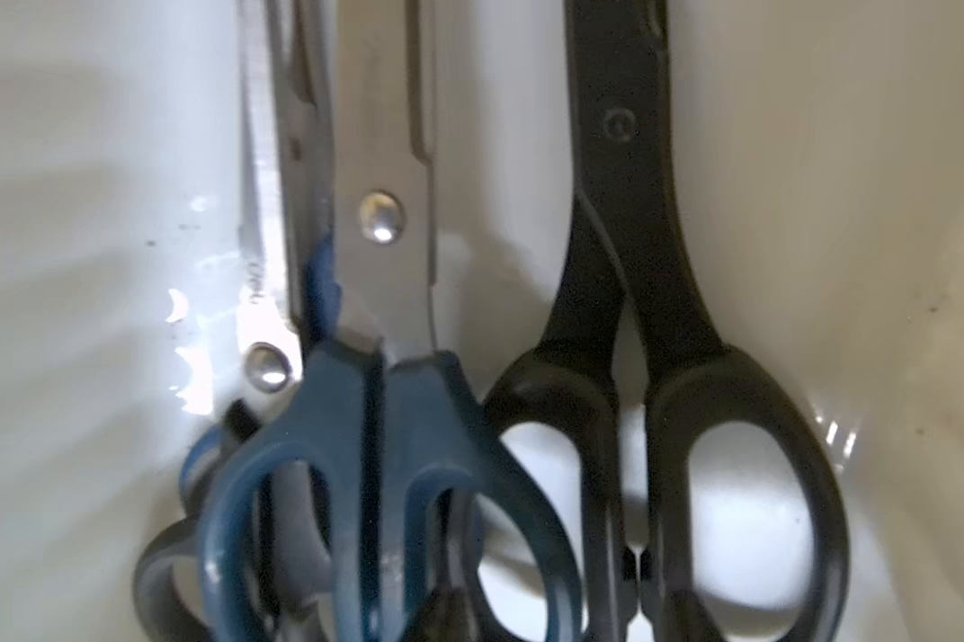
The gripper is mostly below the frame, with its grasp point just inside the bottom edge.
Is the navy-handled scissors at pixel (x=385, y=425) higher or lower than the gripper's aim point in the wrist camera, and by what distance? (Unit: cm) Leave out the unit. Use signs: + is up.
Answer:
2.6
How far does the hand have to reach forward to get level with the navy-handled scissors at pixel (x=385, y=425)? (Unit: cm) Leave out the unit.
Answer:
1.2
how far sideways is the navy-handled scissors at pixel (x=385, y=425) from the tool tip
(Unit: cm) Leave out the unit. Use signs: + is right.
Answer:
-2.6
